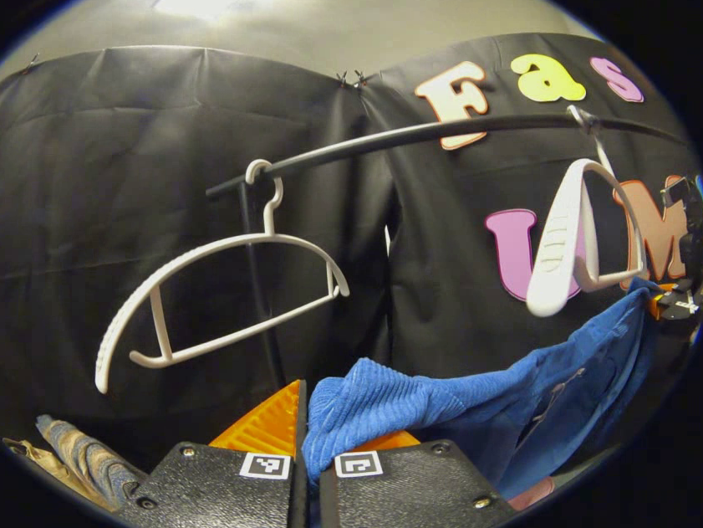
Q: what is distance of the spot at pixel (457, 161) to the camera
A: Roughly 0.709 m from the viewpoint.
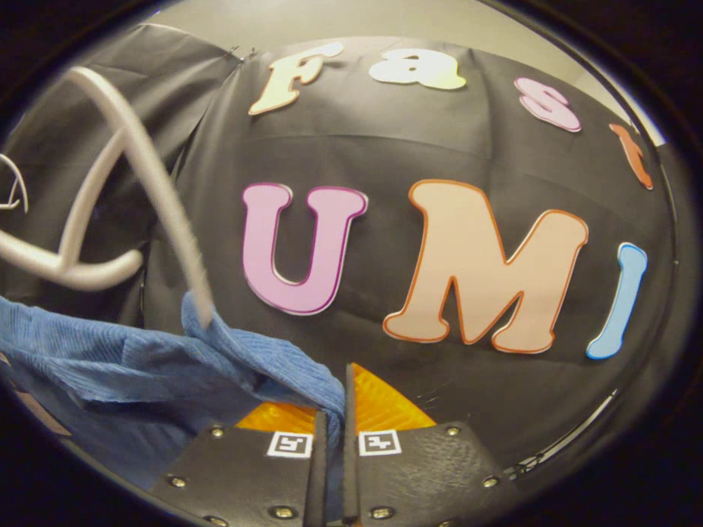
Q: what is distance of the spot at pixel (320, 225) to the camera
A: Roughly 0.425 m from the viewpoint.
